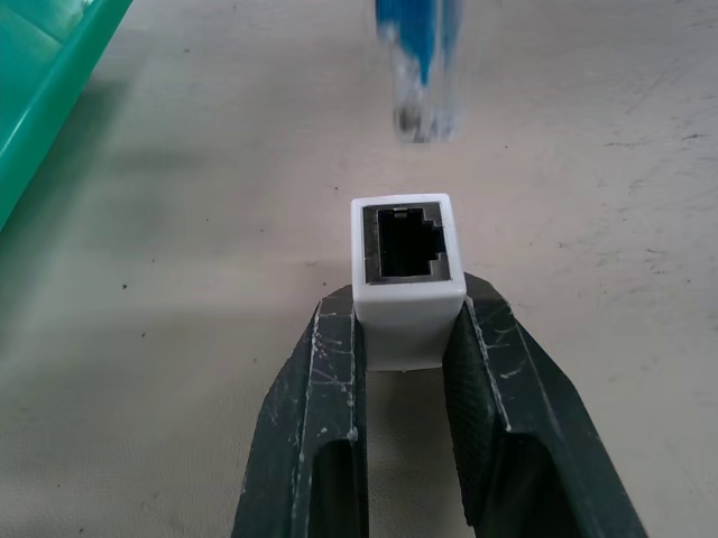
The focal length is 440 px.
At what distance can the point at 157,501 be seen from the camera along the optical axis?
8.9cm

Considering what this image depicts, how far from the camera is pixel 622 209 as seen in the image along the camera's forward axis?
11.9 centimetres

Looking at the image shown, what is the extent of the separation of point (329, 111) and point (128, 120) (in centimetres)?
6.9

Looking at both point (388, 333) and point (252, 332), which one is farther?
point (252, 332)

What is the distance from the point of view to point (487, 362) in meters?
0.066

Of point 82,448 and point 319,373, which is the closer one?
point 319,373

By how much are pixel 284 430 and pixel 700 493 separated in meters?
0.081

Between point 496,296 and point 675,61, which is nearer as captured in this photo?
point 496,296

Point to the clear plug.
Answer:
[422,111]

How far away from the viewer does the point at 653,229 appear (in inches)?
4.55

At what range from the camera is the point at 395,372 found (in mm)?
101

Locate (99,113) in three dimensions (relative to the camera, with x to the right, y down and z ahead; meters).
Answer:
(-0.090, -0.055, 0.152)

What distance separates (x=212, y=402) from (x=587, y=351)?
0.279 feet

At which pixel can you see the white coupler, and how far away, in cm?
(406,262), 9.0 cm

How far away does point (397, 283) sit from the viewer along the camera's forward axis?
0.075 m

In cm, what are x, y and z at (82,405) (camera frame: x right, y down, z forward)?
(-6.3, 3.1, 10.0)

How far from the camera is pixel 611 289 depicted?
0.352 ft

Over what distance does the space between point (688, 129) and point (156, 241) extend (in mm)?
161

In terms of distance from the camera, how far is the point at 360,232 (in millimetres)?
82
